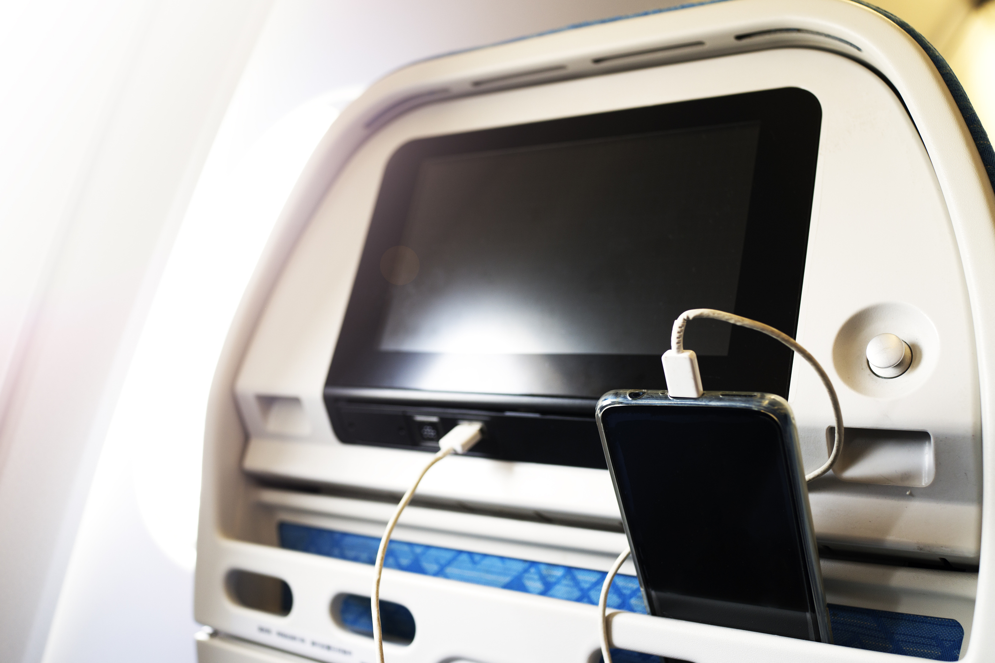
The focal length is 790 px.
Test: the smartphone width greater than 200 mm? Return a boolean.
=> False
What's the distance between the smartphone near column 716, row 509 and the seatback screen near column 572, row 270? A rough figure will do. Reply in plain English.
=> Measured point to point, the smartphone near column 716, row 509 and the seatback screen near column 572, row 270 are 145 mm apart.
Is the smartphone nearer to the camera than the seatback screen near column 572, row 270, or the other way round? Reply in plain English.
=> Of the seatback screen near column 572, row 270 and the smartphone, the camera is closer to the smartphone.
